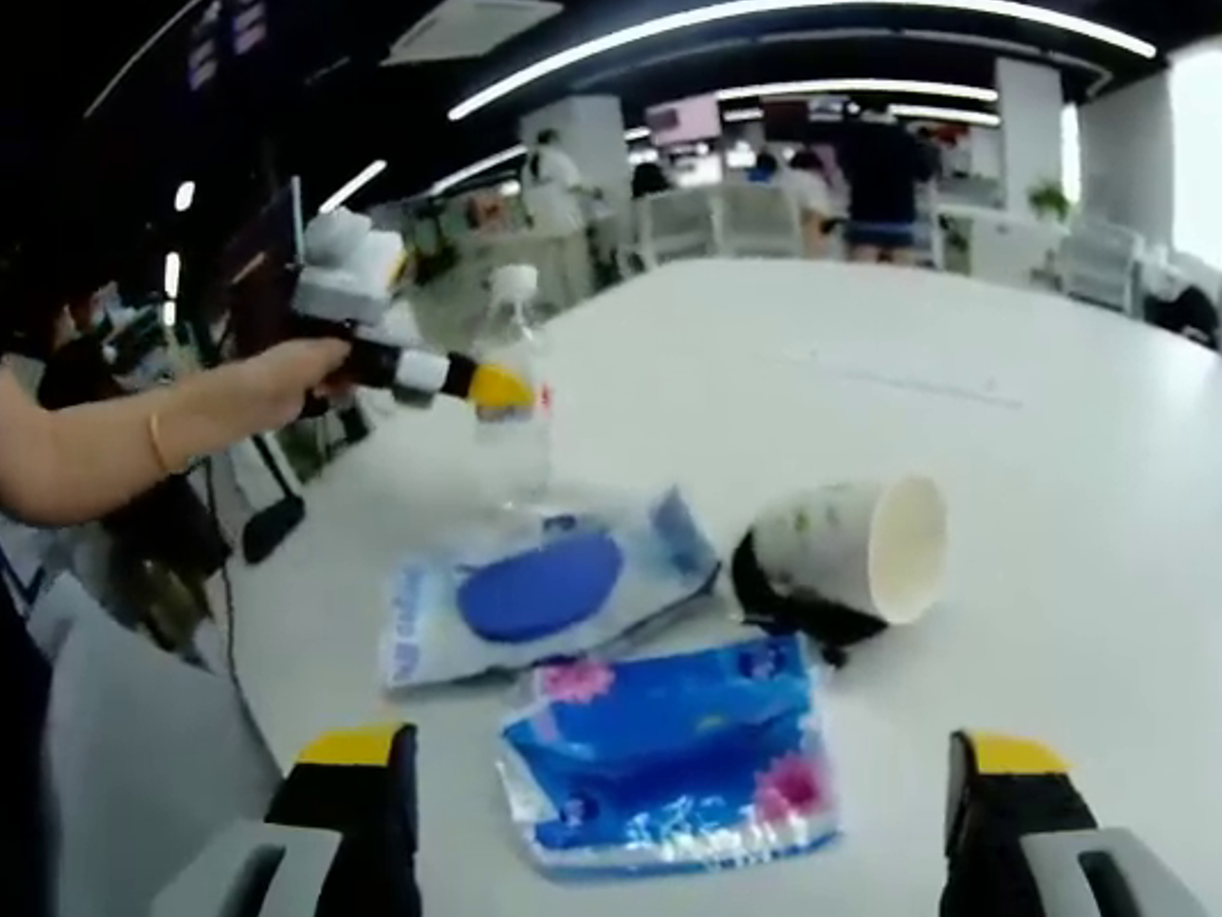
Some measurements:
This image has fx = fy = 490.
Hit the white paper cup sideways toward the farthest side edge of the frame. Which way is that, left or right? Left.
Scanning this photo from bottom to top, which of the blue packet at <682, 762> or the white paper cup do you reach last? The white paper cup.
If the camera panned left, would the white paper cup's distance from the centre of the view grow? Yes.
